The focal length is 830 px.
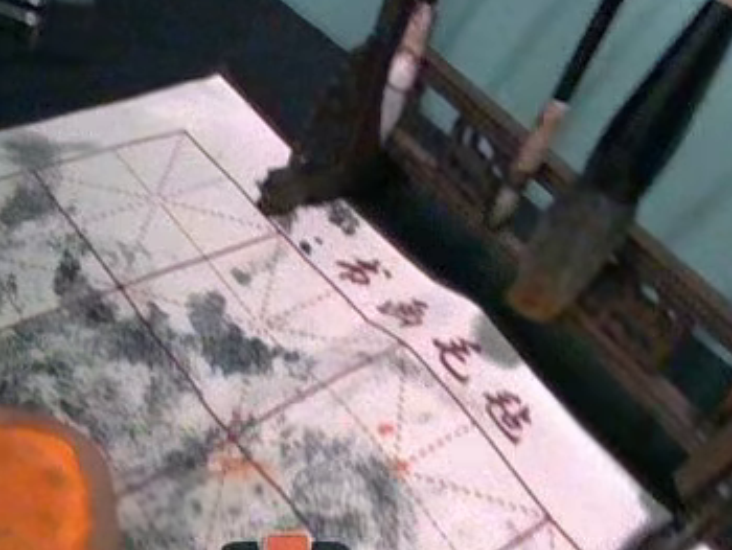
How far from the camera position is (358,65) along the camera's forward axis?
415mm

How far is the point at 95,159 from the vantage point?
0.449 metres

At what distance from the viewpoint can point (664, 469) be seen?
394 millimetres

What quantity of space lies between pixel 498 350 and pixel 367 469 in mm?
103

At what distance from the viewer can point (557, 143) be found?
481 millimetres

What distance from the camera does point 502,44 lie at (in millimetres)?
509

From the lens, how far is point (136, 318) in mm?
376

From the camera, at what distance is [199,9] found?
59.5 cm

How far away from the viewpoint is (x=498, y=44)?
1.677ft

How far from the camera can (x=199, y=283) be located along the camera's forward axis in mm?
403

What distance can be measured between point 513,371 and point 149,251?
0.188 meters

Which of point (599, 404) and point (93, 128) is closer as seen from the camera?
point (599, 404)

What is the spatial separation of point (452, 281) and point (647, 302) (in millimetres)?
123

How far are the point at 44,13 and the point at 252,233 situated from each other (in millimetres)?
152

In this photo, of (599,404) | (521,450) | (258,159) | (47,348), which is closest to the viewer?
(47,348)

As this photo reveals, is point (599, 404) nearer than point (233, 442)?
No

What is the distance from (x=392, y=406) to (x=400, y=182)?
0.171m

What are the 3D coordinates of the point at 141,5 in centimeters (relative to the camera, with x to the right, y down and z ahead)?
(-16.1, -19.4, 58.0)

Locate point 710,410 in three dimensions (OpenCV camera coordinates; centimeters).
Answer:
(16.8, 6.8, 43.3)

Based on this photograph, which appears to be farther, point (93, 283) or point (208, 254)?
point (208, 254)

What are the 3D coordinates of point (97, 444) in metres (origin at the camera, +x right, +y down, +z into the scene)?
(-0.110, 0.069, 0.323)

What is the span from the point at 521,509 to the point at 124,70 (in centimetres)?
35.7

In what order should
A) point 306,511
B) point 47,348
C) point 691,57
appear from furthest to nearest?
point 47,348 > point 306,511 > point 691,57
